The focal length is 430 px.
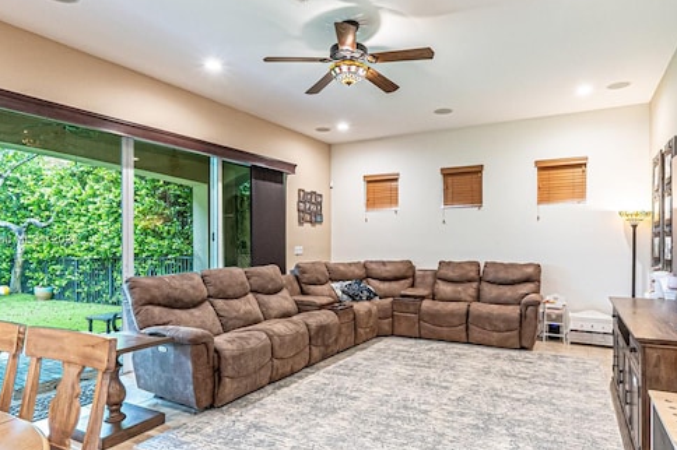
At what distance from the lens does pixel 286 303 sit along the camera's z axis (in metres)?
4.77

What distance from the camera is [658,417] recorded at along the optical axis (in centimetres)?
178

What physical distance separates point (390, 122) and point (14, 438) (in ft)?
18.0

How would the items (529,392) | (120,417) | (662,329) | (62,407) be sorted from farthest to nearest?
(529,392) > (120,417) > (662,329) > (62,407)

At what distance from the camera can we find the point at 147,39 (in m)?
3.54

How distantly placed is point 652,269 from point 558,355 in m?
1.42

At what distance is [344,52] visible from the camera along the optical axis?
321cm

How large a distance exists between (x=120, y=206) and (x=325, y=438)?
297 centimetres

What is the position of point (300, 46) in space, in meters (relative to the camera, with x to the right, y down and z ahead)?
(-0.32, -1.49, 3.64)

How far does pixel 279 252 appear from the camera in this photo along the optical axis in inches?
234

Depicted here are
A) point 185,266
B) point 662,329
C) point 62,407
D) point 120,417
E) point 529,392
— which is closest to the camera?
point 62,407

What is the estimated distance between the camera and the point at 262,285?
15.5ft

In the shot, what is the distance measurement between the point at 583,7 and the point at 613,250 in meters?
3.34

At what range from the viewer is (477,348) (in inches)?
196

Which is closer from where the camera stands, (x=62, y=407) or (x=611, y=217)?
(x=62, y=407)

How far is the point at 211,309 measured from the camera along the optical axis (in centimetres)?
401

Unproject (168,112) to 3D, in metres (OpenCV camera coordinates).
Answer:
(-1.76, -1.16, 4.52)

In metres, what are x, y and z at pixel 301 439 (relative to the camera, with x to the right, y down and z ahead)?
(-0.24, 1.38, 2.71)

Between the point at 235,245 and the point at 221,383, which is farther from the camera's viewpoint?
the point at 235,245

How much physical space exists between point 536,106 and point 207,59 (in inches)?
151

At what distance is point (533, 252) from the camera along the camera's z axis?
5.71m

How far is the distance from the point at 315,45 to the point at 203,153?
1945mm
